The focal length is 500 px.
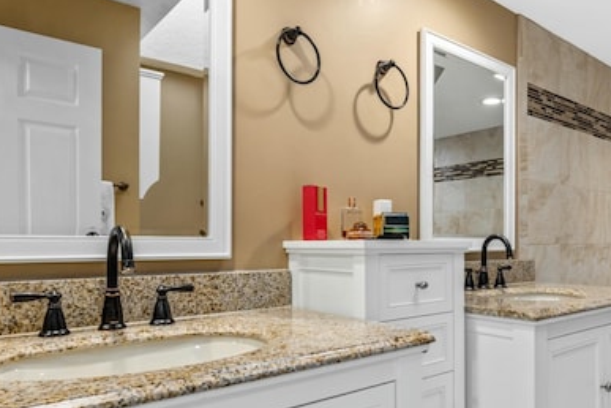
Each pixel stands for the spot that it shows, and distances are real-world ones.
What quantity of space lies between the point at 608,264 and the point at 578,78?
1137 millimetres

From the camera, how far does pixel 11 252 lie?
123 centimetres

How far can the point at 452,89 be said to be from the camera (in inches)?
84.9

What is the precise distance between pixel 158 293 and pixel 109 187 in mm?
309

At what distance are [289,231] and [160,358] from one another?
62cm

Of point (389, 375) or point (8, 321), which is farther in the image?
point (8, 321)

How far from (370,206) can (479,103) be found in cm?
82

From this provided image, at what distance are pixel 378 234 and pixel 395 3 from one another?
95cm

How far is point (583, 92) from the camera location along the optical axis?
2784 millimetres

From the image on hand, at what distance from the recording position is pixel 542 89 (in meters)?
2.53

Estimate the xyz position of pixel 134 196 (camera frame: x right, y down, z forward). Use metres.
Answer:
(-0.45, -0.01, 1.42)

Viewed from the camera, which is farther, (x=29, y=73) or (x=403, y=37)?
(x=403, y=37)

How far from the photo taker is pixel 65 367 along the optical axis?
1077mm

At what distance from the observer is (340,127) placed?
1.80 metres

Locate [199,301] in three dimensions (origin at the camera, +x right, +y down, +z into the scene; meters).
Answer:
(-0.29, 0.27, 1.41)

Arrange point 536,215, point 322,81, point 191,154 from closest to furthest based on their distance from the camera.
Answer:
point 191,154 < point 322,81 < point 536,215

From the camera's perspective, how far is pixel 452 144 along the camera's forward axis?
83.9 inches

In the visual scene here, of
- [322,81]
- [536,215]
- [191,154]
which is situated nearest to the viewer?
[191,154]

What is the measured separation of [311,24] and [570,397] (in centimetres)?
151

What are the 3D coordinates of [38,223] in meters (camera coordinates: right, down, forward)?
(-0.62, 0.05, 1.28)

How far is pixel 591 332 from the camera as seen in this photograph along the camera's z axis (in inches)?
62.0

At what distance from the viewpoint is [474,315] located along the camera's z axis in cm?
157

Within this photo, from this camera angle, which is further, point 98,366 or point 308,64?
point 308,64
